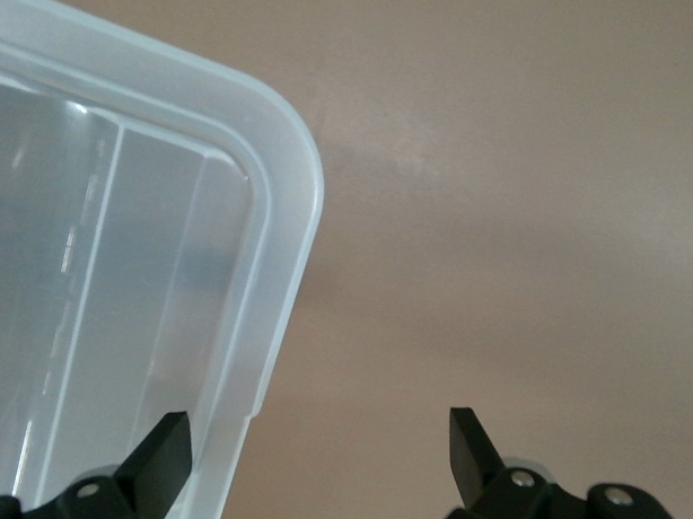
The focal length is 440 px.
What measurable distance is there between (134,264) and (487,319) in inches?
10.82

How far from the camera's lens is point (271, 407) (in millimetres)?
348

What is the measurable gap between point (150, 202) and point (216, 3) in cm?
12.9

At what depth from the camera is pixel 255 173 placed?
16.2 centimetres

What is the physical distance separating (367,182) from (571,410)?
1.002 feet

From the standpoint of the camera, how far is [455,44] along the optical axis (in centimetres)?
30.5

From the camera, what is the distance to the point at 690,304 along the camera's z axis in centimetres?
41.7

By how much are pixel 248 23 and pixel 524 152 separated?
0.22 meters

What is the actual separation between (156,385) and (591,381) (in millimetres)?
386

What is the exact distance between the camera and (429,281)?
1.147 feet

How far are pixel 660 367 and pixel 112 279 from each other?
1.633 feet

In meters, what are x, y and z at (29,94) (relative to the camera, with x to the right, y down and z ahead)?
(-0.168, -0.088, 0.231)

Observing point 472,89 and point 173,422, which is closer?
point 173,422

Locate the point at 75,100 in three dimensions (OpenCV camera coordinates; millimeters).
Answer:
(-148, -87, 238)

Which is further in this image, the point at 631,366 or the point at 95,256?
the point at 631,366

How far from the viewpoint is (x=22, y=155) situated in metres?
0.24

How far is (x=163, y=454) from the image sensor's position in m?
0.13

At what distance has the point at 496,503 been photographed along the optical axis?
0.313ft

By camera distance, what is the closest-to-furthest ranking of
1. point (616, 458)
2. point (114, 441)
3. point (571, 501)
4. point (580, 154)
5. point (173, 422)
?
point (571, 501), point (173, 422), point (114, 441), point (580, 154), point (616, 458)

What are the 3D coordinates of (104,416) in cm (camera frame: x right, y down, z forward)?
(-16.0, 10.4, 28.8)

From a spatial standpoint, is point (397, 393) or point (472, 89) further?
point (397, 393)

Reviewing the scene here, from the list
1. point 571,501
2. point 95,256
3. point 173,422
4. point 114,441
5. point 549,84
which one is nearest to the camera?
point 571,501

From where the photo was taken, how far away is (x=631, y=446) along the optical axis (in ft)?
1.48
